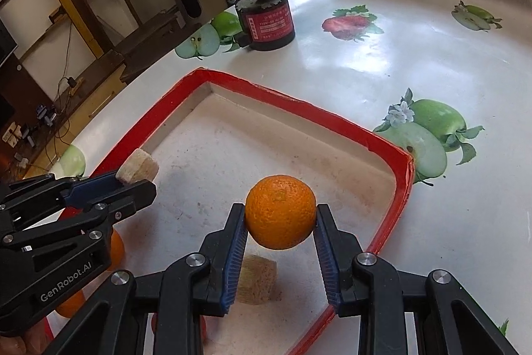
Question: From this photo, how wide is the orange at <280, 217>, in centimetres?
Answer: 3.1 centimetres

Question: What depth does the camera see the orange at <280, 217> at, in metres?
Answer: 0.103 metres

